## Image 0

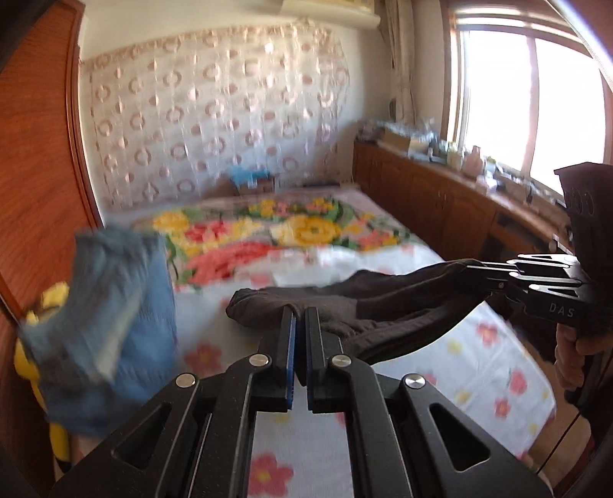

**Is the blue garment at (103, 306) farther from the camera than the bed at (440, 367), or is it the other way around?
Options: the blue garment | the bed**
the bed

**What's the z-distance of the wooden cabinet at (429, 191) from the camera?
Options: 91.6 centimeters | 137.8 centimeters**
137.8 centimeters

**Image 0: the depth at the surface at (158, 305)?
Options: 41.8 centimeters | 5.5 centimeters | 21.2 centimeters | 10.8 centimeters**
21.2 centimeters

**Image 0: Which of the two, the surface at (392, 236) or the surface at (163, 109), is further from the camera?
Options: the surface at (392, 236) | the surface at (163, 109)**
the surface at (163, 109)

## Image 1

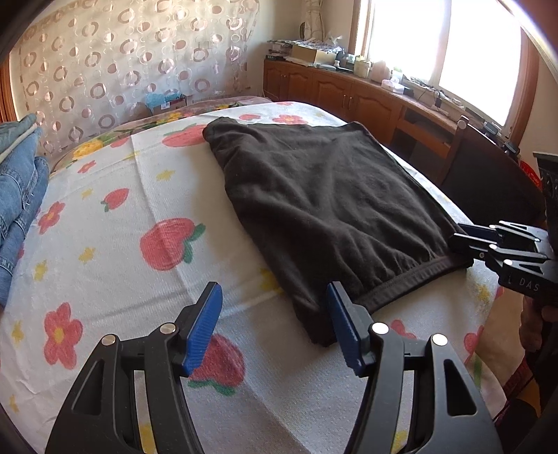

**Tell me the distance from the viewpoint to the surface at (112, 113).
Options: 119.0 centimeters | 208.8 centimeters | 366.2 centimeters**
119.0 centimeters

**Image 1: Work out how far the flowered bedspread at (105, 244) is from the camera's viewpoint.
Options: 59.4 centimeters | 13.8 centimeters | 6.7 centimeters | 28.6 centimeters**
13.8 centimeters

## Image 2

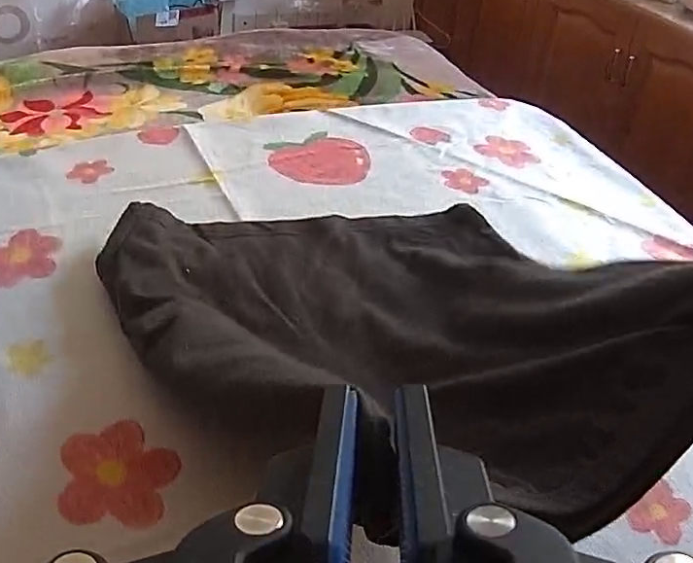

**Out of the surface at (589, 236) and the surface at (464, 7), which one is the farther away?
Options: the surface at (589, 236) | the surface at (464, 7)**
the surface at (464, 7)

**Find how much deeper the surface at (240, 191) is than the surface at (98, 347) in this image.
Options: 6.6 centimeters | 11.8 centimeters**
11.8 centimeters

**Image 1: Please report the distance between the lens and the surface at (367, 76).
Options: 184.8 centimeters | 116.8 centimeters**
116.8 centimeters

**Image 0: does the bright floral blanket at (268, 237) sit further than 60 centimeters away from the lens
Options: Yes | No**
Yes

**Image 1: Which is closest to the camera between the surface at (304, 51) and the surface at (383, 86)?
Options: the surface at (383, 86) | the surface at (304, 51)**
the surface at (383, 86)

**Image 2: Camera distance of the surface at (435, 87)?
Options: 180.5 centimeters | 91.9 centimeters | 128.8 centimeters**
128.8 centimeters

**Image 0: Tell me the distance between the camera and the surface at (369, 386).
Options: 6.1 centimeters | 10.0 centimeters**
6.1 centimeters

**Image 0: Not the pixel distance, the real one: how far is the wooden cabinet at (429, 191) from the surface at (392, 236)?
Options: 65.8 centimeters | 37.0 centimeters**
65.8 centimeters

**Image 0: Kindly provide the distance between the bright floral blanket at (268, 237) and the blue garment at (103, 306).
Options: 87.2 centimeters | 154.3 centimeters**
87.2 centimeters

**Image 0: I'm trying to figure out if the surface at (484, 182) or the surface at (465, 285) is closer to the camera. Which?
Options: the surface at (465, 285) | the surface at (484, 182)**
the surface at (465, 285)

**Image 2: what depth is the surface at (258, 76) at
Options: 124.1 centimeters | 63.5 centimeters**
124.1 centimeters

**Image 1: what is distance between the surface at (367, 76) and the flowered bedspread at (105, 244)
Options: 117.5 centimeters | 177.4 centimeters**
177.4 centimeters

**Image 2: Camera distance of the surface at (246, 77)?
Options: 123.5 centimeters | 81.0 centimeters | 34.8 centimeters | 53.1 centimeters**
123.5 centimeters

